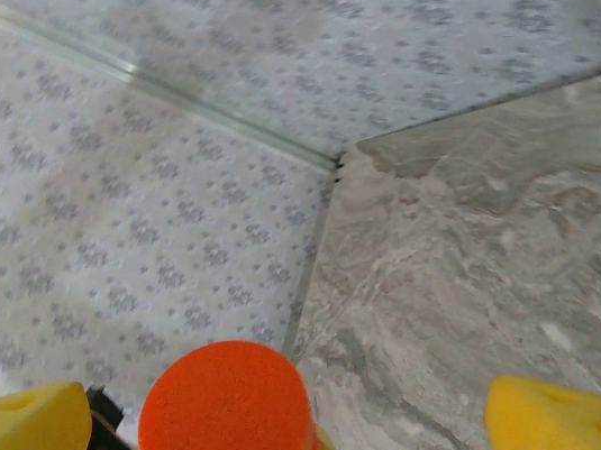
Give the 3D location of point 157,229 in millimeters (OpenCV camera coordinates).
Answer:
(-241, 8, 731)

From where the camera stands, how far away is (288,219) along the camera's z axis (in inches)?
33.42

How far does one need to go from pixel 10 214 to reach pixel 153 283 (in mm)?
235

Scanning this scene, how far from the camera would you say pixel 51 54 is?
662mm

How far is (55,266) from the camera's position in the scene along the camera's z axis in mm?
655

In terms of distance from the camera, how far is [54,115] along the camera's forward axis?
0.66 metres

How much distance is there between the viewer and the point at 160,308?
0.73m

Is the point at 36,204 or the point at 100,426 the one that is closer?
the point at 100,426

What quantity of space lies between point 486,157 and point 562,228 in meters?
0.14

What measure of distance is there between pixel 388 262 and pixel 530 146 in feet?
0.76

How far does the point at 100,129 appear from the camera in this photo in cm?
69.2

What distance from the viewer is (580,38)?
415 mm

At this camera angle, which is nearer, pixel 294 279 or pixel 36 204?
pixel 36 204

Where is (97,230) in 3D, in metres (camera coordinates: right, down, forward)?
(-0.325, 0.009, 0.686)

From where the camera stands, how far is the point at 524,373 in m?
0.41

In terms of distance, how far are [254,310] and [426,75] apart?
496mm
